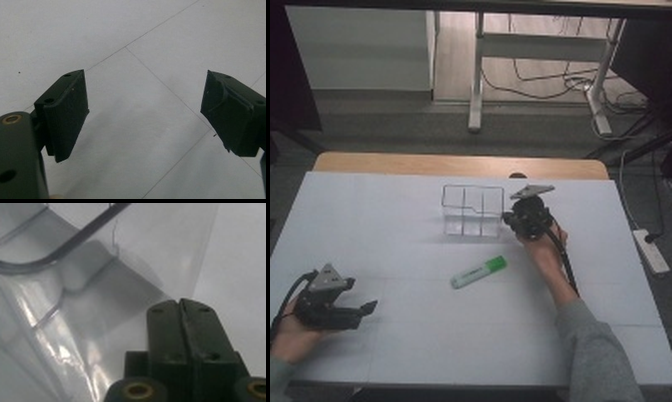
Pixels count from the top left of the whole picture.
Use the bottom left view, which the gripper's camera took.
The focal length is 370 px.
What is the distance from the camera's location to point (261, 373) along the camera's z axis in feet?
0.44

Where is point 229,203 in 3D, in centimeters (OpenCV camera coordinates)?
(4.7, -4.8, 17.9)

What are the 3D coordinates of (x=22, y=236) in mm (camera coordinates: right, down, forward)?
(-49, -29, 167)

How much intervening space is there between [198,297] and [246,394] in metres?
0.09

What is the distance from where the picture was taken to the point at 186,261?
15.8 cm

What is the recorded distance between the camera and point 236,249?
6.47 inches

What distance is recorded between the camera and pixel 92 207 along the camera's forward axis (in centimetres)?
18.0

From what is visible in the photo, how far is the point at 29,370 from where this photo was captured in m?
0.13

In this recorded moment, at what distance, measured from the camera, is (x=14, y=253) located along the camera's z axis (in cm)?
16.1

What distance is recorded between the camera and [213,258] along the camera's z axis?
0.16 metres

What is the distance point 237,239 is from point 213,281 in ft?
0.09

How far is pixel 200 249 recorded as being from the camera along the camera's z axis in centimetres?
16.4

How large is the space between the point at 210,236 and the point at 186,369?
10.3 cm

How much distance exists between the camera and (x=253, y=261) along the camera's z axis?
0.16m

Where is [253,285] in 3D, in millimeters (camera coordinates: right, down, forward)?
(51, -7, 154)
